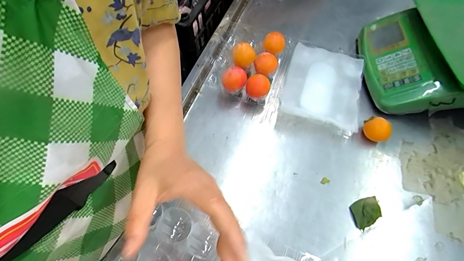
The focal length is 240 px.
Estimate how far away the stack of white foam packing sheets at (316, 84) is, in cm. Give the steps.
Edge pixels: (279, 97), (358, 118)
Real span ≈ 16.4 cm
Span in the image = √((358 − 279)² + (118 − 97)²) = 82 px
Depth = focal length × real span ÷ span in the image = 240 × 16.4 ÷ 82 = 48.0 cm
